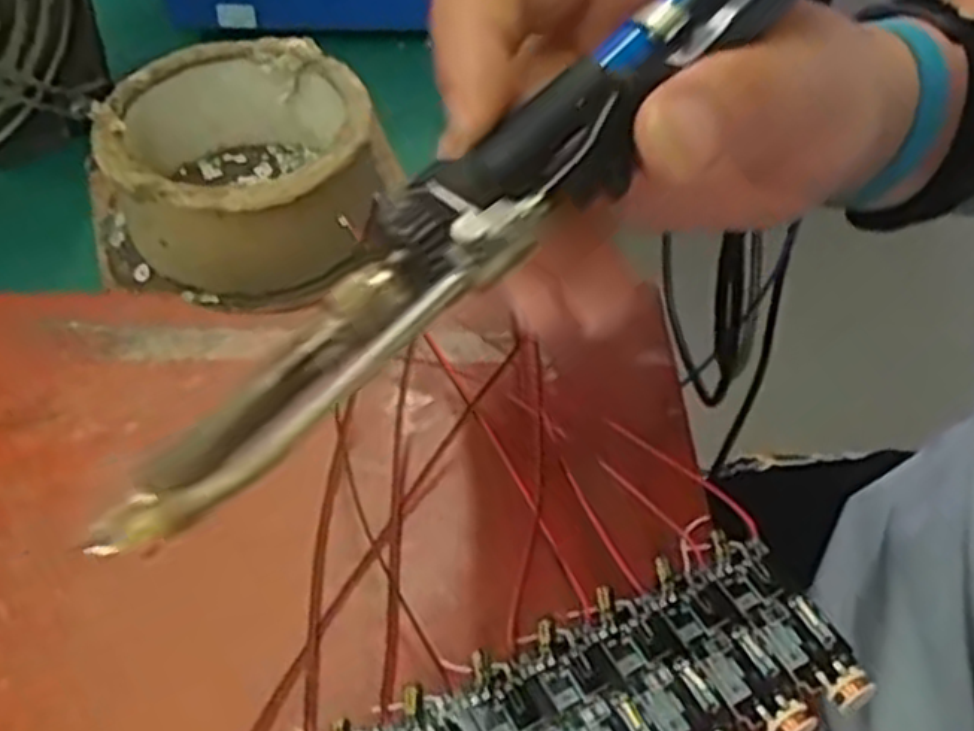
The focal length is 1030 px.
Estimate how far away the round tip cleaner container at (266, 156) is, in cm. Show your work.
Edges: (89, 176), (404, 177)
Real size ≈ 10.7 cm
Size in the image = √((404 - 89)² + (177 - 176)²) = 315 px
Distance = focal length · real size / size in the image = 1030 · 10.7 / 315 = 35.0 cm
